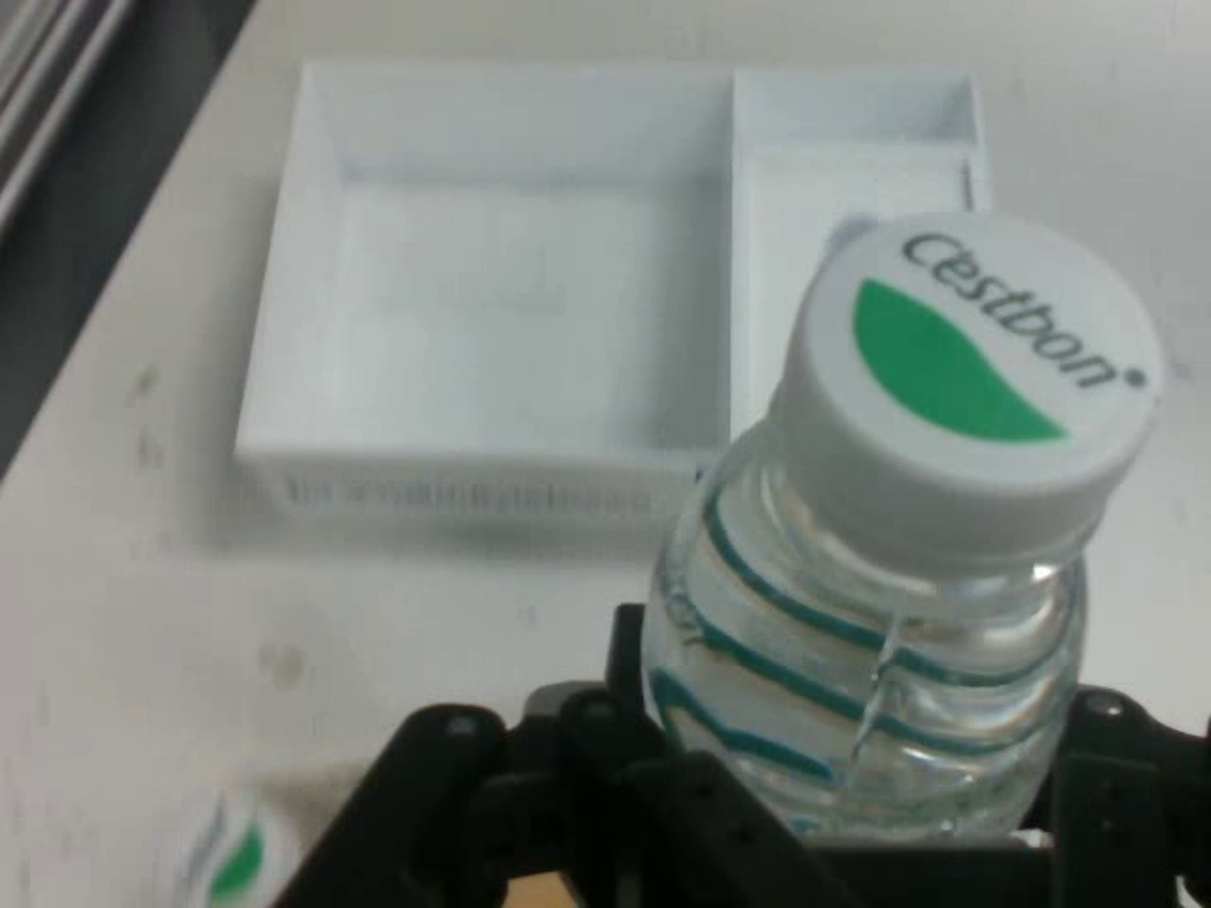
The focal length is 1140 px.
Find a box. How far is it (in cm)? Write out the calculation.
Position in the image: (509, 322)
Edges: (604, 534), (619, 66)
Size in the image = √((619 - 604)² + (534 - 66)²) = 468 px
Physical size ≈ 20.6 cm
Distance from the camera = focal length · physical size / size in the image = 1140 · 20.6 / 468 = 50.2 cm
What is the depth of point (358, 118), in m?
0.53
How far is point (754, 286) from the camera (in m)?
0.49
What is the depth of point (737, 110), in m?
0.51
